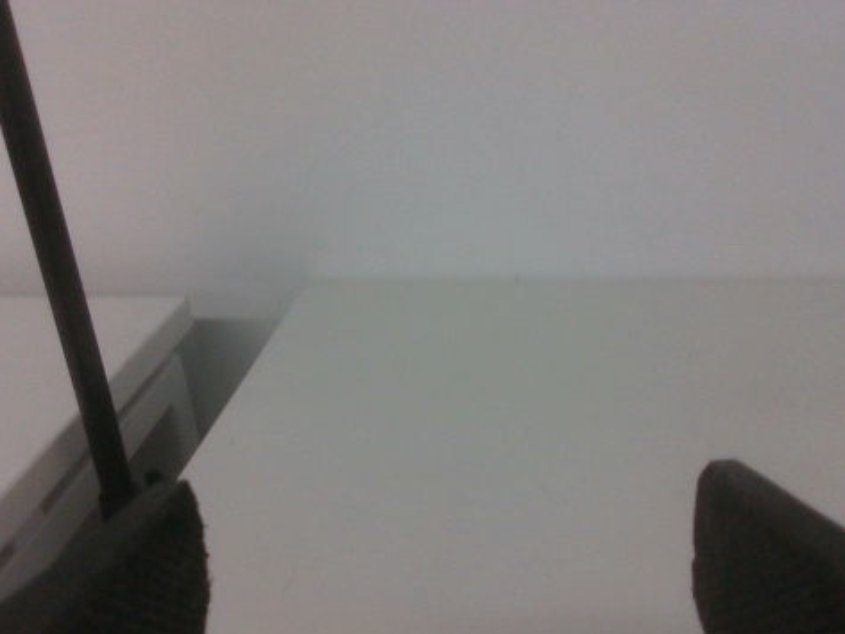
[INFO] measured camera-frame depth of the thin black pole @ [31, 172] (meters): 0.416
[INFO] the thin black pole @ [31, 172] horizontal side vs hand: left
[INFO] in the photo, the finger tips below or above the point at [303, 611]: above
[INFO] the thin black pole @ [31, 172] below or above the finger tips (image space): above
